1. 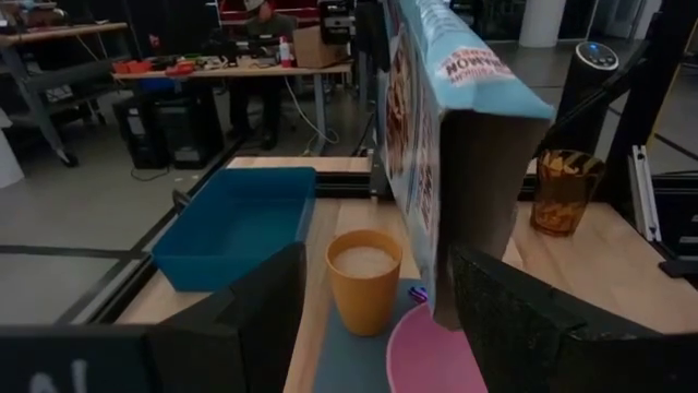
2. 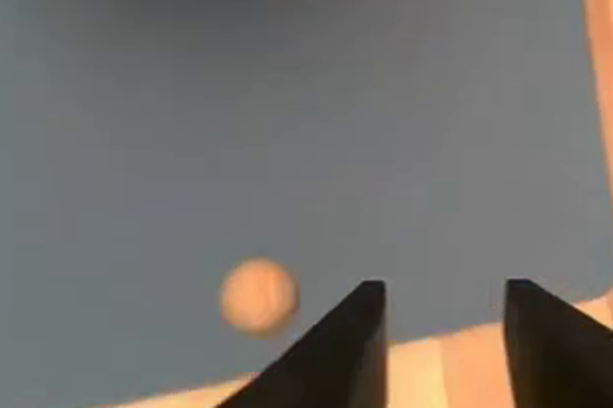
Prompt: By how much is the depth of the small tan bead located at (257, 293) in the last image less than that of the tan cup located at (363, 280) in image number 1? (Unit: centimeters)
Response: 11.9 cm

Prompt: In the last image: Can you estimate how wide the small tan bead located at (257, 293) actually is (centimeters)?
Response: 2.6 cm

